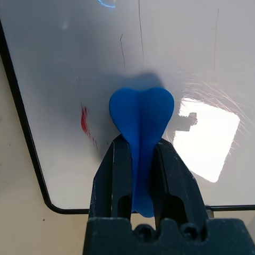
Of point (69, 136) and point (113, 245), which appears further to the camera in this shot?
point (69, 136)

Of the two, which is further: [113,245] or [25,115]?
[25,115]

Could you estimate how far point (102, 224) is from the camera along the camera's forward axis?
0.200ft

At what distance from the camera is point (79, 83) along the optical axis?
119 millimetres

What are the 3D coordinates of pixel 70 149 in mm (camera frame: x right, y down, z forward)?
(-38, 14, 138)

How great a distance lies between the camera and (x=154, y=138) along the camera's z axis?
0.350ft

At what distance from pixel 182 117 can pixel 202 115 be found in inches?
0.51

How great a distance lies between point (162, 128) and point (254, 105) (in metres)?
0.07

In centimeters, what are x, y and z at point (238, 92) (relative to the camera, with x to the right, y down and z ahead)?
(6.6, -2.1, 12.5)

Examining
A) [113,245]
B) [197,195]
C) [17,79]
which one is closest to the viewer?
[113,245]

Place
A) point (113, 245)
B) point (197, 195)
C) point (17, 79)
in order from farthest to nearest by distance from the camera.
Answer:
point (17, 79) > point (197, 195) > point (113, 245)

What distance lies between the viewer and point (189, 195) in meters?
0.08

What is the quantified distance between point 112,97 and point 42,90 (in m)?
0.04

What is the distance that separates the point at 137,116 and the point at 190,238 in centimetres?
6.1

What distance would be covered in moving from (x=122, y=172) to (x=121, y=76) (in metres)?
0.06

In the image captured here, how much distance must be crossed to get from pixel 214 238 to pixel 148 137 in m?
0.06

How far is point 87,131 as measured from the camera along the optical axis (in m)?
0.13

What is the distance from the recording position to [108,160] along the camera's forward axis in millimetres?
94

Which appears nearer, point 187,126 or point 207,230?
point 207,230

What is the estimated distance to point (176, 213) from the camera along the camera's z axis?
0.08m

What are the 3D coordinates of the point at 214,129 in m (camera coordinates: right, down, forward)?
(0.057, 0.002, 0.137)

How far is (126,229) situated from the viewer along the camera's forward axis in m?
0.06

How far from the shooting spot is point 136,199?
0.11 m
